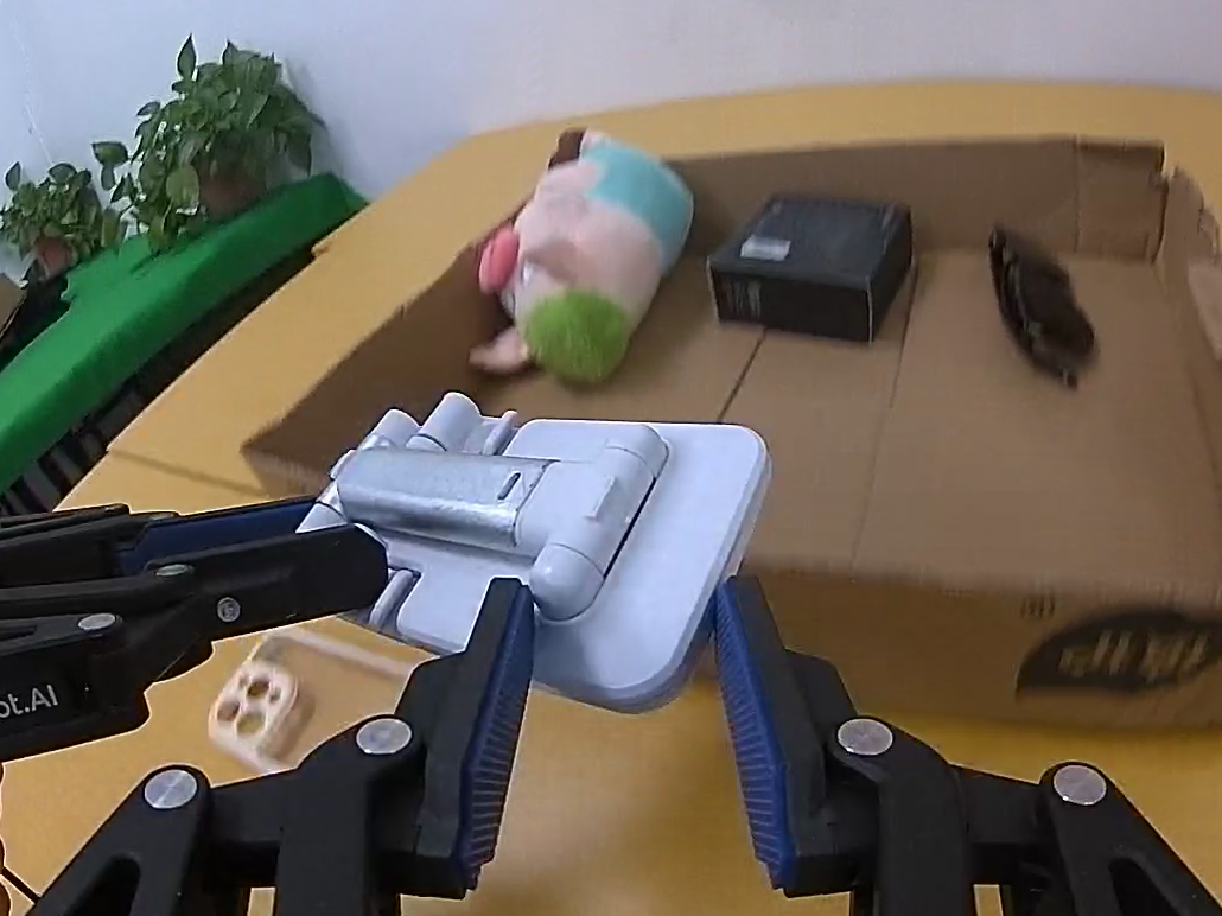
[request] How wide must the gripper open to fit around the plush pig at (578, 265)?
[reply] 0.097 metres
[request] What's the distance to the plush pig at (578, 265) from the camera position?
[reply] 0.393 metres
[request] how big is the plush pig at (578, 265) lengthwise
[reply] 0.166 metres
[request] Which one is farther, camera-wise: the black box at (815, 265) or the cardboard box at (1132, 548)?
[reply] the black box
